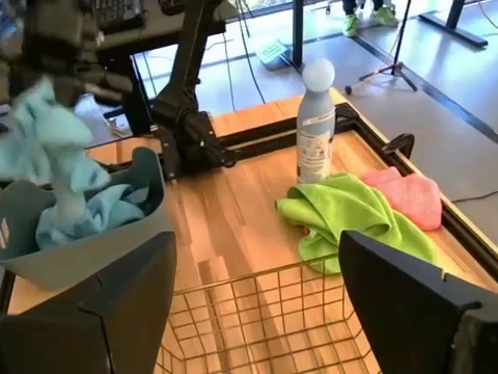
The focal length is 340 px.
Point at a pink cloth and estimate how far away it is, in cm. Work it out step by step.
Position in the image: (412, 192)
Opposite edges: (381, 170), (440, 214)
Apparent span = √((440 − 381)² + (214 − 170)²) = 74 px
Physical span ≈ 12.3 cm
Distance from the camera = focal length × physical span / apparent span = 340 × 12.3 / 74 = 56.5 cm
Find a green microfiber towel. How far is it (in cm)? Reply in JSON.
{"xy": [335, 206], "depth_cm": 54.1}
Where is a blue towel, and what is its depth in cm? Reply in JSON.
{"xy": [33, 154], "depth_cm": 37.5}
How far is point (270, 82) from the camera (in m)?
2.621
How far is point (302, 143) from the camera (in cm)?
55.3
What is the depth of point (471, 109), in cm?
209.9
